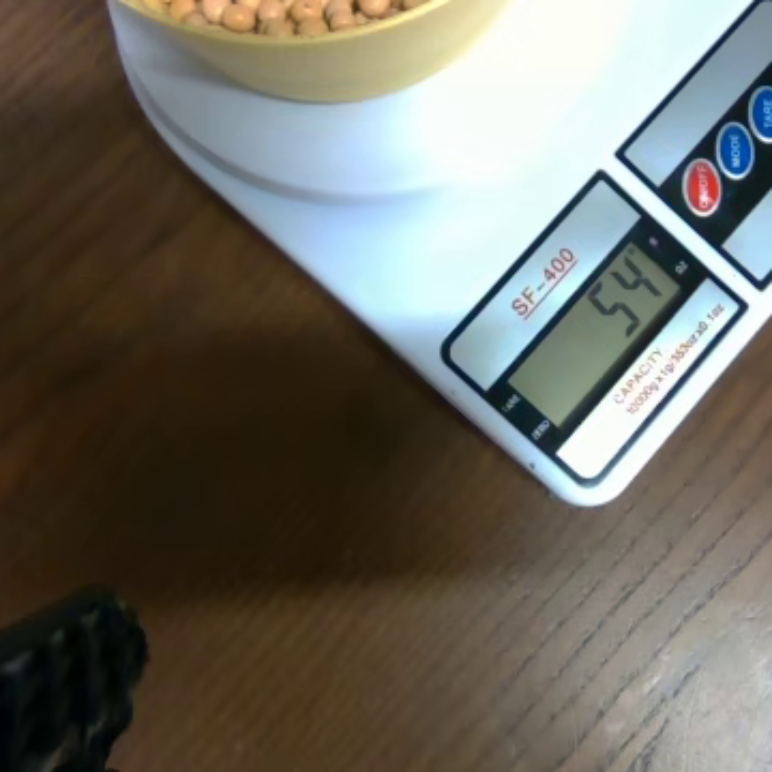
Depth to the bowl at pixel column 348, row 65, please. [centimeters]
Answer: It's about 14.8 centimeters away.
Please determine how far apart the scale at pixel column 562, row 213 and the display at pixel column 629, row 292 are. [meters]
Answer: The distance is about 0.028 meters.
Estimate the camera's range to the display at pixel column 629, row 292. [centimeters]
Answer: The camera is 18.8 centimeters from the display at pixel column 629, row 292.
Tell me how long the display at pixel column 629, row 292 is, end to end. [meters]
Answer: I'd say 0.051 meters.
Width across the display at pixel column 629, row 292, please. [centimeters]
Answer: Approximately 1.9 centimeters.
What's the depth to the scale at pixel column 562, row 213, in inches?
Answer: That's 7.4 inches.
